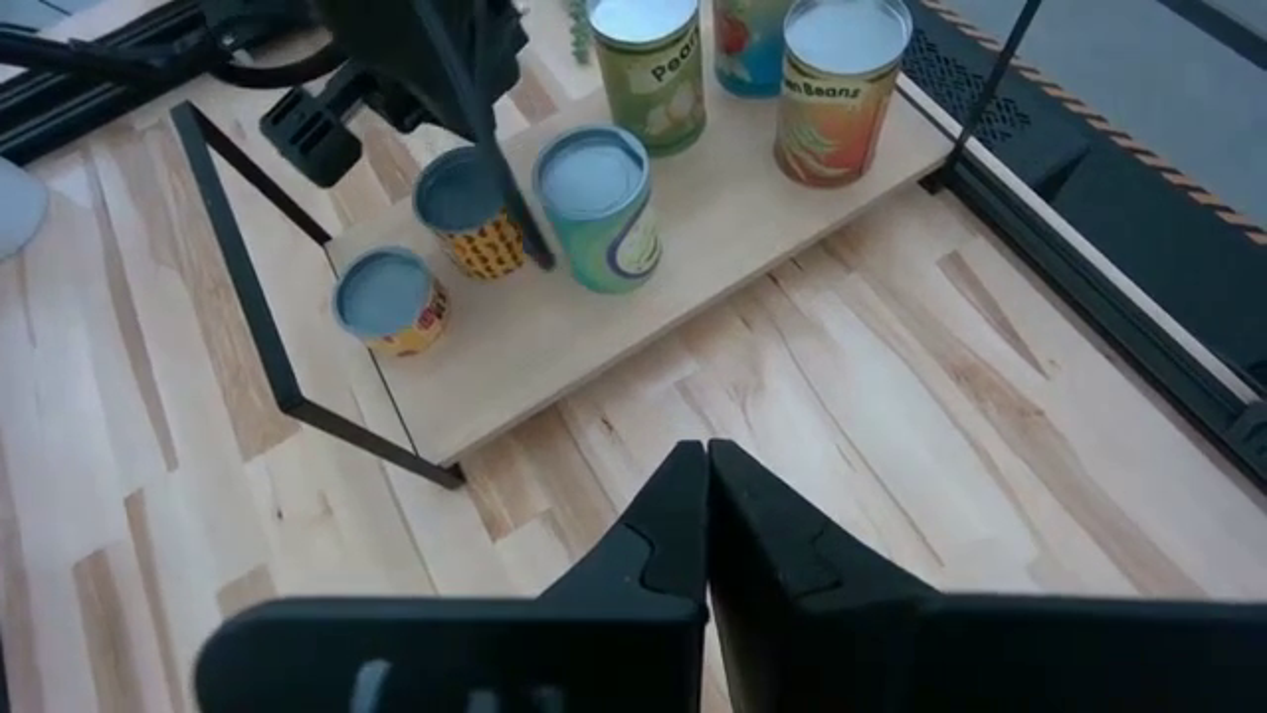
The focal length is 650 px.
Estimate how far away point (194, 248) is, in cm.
53.5
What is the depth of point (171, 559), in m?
0.434
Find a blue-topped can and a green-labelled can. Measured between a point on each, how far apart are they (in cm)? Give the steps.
Blue-topped can: at (755, 32), depth ~ 41.1 cm
Green-labelled can: at (590, 175), depth ~ 34.2 cm
Offset across the image ~ 15.0 cm
Depth offset = 41.1 - 34.2 = 6.9 cm
Distance = sqrt(offset across the image**2 + depth offset**2) = sqrt(15.0**2 + 6.9**2) = 16.5 cm
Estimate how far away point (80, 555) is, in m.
0.443
